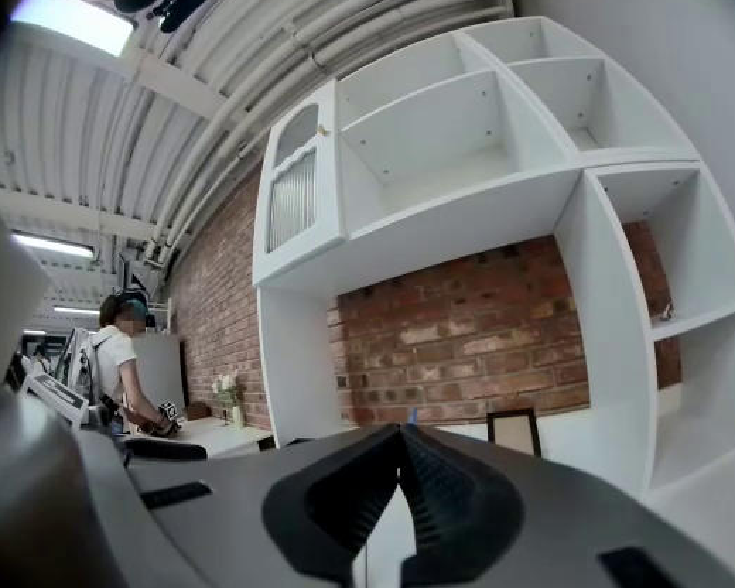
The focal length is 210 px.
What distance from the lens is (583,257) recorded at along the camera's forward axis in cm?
27.0

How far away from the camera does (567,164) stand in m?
0.21

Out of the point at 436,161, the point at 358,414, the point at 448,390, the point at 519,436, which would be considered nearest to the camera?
the point at 519,436

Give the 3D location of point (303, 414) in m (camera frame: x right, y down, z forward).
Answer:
(-0.179, 0.314, 0.510)

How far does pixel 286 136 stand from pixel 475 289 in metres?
0.74

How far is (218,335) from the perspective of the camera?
4.389 feet

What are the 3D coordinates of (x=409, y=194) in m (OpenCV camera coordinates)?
(0.119, -0.303, 0.615)

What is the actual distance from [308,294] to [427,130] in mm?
559

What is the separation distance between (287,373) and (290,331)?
0.373 ft

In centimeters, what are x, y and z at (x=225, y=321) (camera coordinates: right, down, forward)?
(-93.3, 15.8, 129.1)

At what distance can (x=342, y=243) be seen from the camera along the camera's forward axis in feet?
1.30

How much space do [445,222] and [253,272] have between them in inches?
18.22

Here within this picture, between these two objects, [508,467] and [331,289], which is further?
[331,289]

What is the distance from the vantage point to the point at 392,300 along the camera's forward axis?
2.169ft

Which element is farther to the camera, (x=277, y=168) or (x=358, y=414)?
(x=358, y=414)

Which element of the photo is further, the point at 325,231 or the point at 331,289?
the point at 331,289

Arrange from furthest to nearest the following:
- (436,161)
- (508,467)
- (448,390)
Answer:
(436,161)
(448,390)
(508,467)

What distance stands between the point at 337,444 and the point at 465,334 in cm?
52.6

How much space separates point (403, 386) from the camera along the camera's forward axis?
0.59m

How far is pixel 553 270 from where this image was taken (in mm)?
424

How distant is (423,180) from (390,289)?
34.8cm

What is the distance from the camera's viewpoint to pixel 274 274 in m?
0.48

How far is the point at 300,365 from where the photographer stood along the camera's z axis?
22.01 inches
